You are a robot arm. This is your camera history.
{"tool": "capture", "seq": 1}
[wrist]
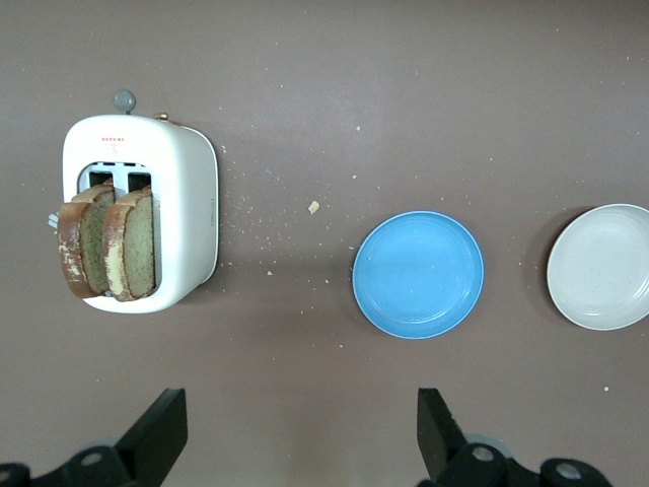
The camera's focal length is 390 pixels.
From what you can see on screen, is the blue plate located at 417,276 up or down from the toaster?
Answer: Down
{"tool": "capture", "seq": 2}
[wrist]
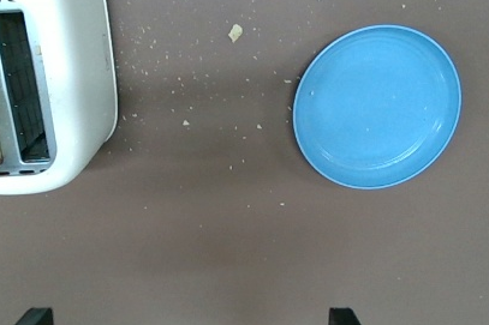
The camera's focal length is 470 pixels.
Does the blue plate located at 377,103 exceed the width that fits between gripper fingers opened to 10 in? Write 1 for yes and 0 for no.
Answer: 0
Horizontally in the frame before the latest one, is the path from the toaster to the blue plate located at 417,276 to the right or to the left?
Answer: Right
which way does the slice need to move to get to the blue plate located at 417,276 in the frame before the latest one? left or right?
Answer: Right
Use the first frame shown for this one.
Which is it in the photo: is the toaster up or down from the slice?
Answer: Up
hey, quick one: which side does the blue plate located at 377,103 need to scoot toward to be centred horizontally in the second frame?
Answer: Left
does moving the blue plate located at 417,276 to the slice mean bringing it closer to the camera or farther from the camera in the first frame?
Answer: Closer
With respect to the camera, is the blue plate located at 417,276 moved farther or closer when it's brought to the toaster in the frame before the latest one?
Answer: Closer
